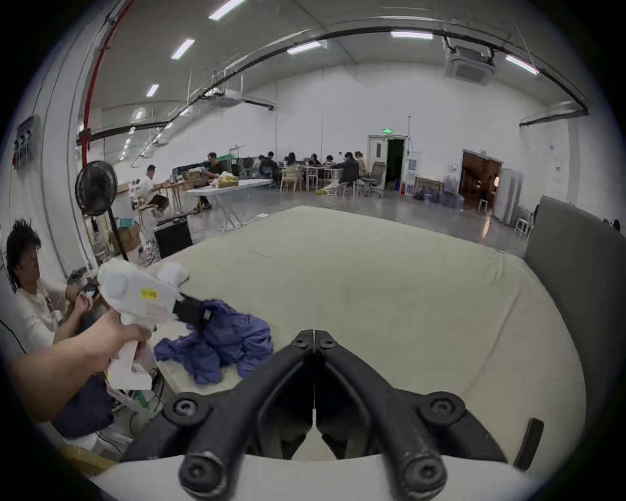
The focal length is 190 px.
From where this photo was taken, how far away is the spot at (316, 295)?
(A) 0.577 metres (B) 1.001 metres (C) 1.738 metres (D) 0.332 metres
(A) 0.577 metres
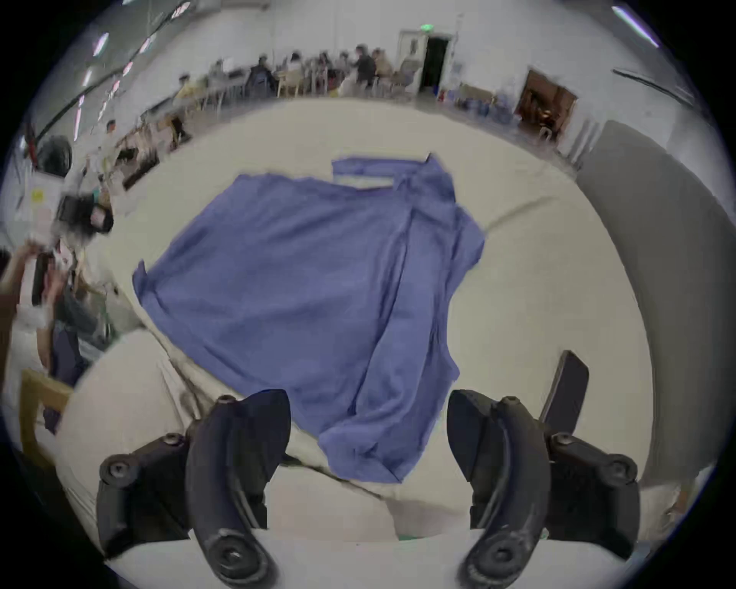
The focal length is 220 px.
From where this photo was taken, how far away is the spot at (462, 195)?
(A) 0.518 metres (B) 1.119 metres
(A) 0.518 metres
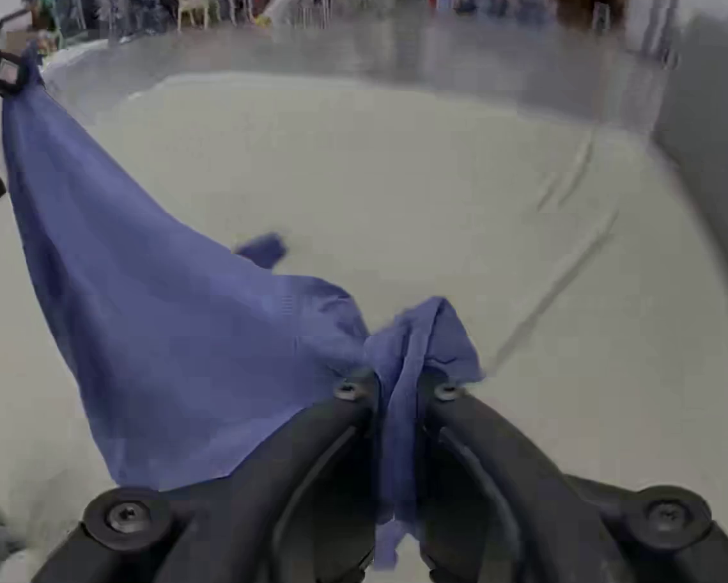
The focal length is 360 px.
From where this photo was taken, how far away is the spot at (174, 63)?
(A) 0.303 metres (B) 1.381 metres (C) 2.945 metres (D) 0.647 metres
(C) 2.945 metres
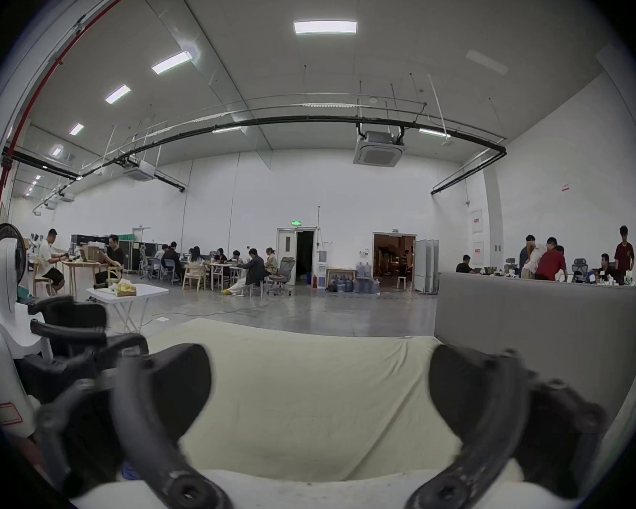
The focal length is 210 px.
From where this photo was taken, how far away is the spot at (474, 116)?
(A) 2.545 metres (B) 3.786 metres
(B) 3.786 metres
